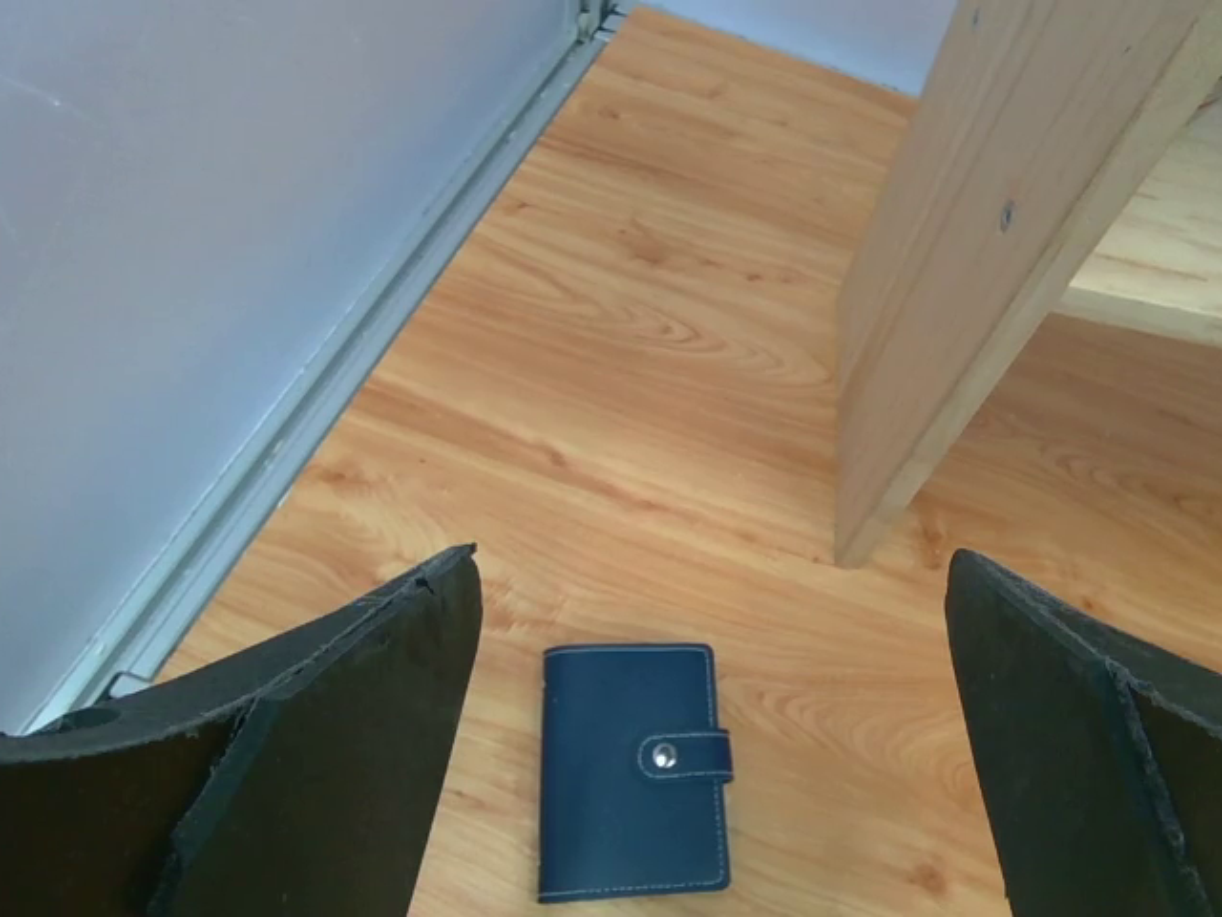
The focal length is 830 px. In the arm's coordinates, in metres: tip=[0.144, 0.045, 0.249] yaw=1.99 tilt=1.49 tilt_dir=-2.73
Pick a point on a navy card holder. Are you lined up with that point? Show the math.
Navy card holder: at (634, 740)
Where the gripper would land if lowered vertically: (620, 817)
Offset right in the picture ≈ 0.003 m
Offset up in the picture ≈ 0.031 m
Picture right, in the arm's axes = (cos(yaw), sin(yaw)) = (cos(1.99), sin(1.99)) = (-0.407, 0.913)
Picture up, in the arm's axes = (-sin(yaw), cos(yaw)) = (-0.913, -0.407)
Move = offset right * picture right + offset up * picture up = 0.003 * (-0.407, 0.913) + 0.031 * (-0.913, -0.407) = (-0.030, -0.010) m
Target = tip + move = (0.144, 0.045) + (-0.030, -0.010) = (0.114, 0.035) m
Distance to move = sqrt((-0.030)^2 + (-0.010)^2) = 0.032 m
Lined up (within 0.02 m)? 0.032 >= 0.02, so no
